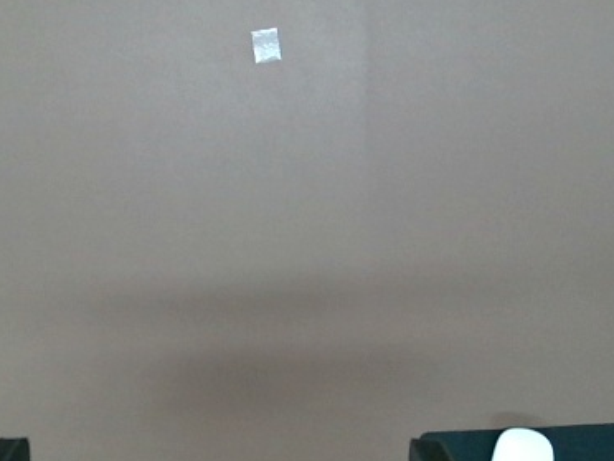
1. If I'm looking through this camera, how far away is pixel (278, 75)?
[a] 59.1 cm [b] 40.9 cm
[a]
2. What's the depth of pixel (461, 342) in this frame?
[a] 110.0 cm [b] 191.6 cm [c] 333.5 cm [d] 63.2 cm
[d]
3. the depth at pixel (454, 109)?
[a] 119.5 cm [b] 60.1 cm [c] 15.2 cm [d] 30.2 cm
[b]
